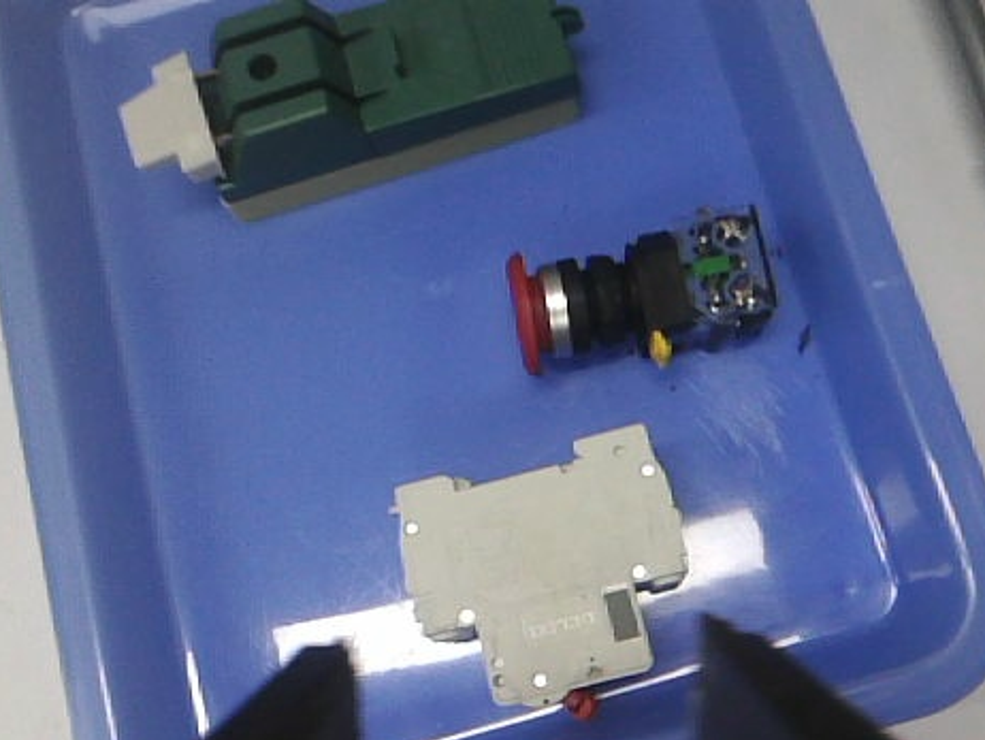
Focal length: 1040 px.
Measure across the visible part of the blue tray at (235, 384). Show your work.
Actual size ≈ 26.3 cm
Opposite edges: (28, 456), (915, 304)
Apparent size = √((915 - 28)² + (456 - 304)²) = 900 px
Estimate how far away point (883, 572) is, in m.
0.309
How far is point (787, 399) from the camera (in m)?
0.322
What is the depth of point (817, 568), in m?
0.312
